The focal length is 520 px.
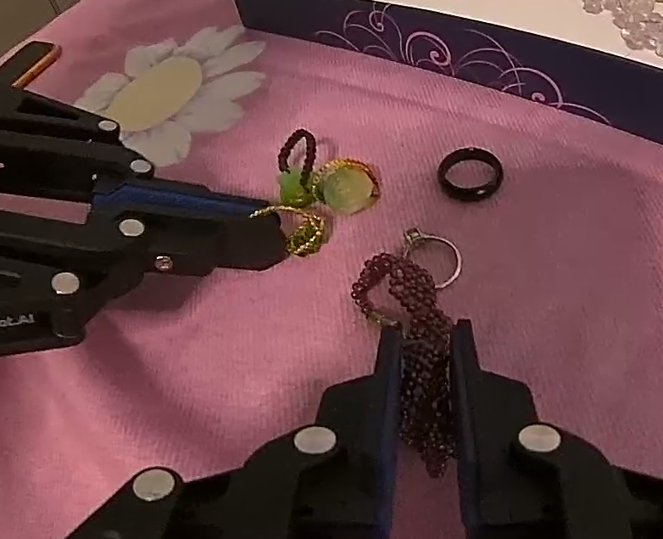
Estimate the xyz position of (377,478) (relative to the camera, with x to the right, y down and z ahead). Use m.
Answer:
(0.006, 0.033, 0.078)

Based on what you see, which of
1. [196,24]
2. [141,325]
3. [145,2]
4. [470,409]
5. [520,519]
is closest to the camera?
[520,519]

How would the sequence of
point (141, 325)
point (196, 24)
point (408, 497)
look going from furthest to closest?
point (196, 24)
point (141, 325)
point (408, 497)

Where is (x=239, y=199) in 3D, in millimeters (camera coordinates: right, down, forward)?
(-29, -21, 163)

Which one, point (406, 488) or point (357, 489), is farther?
point (406, 488)

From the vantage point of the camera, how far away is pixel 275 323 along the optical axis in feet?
0.514

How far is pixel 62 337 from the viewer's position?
0.112 meters

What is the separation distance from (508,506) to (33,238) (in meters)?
0.114

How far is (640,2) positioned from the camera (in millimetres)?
200

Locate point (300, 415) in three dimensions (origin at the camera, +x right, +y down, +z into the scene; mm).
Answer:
(-9, 39, 137)

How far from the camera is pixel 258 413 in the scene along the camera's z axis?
14.1 cm

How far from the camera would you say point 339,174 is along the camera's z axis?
171 millimetres

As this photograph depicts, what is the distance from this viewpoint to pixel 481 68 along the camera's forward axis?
190 mm

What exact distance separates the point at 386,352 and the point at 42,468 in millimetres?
125

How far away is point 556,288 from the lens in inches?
5.41

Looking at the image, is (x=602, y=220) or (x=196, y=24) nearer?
(x=602, y=220)

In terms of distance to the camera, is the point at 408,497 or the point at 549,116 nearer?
the point at 408,497

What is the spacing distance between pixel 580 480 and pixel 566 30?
215 millimetres

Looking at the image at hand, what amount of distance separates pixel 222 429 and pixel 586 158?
0.146 meters

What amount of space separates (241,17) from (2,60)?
0.915 feet

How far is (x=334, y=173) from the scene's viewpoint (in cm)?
17.1

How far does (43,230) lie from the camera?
11.5 cm

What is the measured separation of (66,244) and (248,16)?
0.698 ft
